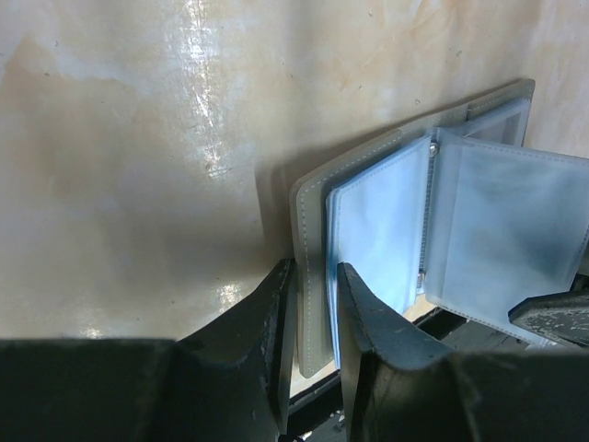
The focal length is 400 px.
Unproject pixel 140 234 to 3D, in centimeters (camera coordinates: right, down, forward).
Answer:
(-4.3, 0.4, 11.4)

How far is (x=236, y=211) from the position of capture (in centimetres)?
13.0

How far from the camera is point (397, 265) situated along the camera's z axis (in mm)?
183

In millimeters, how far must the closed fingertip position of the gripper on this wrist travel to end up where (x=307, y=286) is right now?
6

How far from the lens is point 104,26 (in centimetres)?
9.0

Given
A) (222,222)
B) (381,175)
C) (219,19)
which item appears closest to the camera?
(219,19)

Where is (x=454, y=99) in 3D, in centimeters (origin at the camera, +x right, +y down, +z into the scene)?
(7.1, -5.4, 17.3)

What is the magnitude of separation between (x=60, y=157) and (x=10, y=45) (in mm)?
24

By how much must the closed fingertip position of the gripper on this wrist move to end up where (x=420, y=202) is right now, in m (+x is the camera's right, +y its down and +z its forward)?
(0.049, -0.028, 0.027)

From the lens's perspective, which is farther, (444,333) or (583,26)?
(444,333)

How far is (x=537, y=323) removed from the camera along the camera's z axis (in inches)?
5.69

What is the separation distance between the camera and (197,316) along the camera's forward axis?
0.454 feet

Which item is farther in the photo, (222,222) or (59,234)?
(222,222)

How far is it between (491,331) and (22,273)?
0.330 m

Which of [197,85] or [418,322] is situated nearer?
[197,85]

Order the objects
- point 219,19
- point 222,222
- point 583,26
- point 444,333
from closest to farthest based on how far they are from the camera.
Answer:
point 219,19 → point 222,222 → point 583,26 → point 444,333

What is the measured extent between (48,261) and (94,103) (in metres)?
0.042

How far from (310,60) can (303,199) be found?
4.4 cm

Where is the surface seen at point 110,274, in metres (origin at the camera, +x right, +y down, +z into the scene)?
(-0.052, 0.015, 0.114)

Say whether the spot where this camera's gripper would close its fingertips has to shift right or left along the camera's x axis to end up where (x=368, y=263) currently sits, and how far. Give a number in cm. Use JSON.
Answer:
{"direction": "right", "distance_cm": 2.4}

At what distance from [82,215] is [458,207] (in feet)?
0.471

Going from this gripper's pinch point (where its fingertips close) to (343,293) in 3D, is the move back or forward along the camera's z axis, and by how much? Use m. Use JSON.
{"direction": "back", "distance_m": 0.027}

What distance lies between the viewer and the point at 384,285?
18.1cm

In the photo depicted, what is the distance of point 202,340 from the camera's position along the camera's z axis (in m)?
0.078

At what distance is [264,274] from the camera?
0.149m

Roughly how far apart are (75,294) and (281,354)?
5.9 cm

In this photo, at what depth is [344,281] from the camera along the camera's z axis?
4.87 inches
